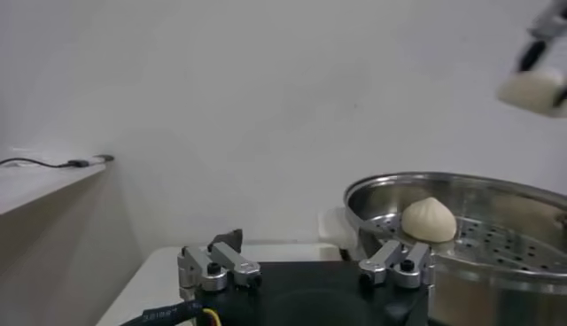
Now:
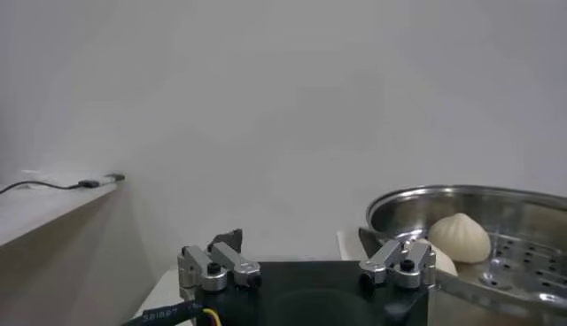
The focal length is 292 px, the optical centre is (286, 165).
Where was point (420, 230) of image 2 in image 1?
[394, 213]
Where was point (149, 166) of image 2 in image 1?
[138, 147]
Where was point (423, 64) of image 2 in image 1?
[405, 57]
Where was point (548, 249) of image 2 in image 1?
[505, 230]
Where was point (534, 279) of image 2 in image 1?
[491, 256]
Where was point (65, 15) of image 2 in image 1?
out of view
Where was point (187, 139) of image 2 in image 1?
[176, 122]
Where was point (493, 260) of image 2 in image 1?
[458, 240]
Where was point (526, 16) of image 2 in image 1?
[503, 15]
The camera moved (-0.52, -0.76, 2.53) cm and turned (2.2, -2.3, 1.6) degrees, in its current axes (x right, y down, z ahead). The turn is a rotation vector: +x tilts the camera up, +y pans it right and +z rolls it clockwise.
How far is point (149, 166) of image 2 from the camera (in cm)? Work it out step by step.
Same point in image 1: (138, 147)
Lens distortion: small
Without the rotation = (138, 147) rotated by (-2.2, 2.3, -1.6) degrees = (152, 162)
Parallax in y = 162 − 166 = -4 px, too small to triangulate
Depth by eye ≈ 63.4 cm
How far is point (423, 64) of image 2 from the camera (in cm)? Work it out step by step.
Same point in image 1: (405, 57)
Lens distortion: small
Without the rotation = (405, 57) rotated by (-2.2, 2.3, -1.6) degrees = (414, 64)
Parallax in x = 414 − 423 = -9 px, too small to triangulate
Depth by eye ≈ 58.6 cm
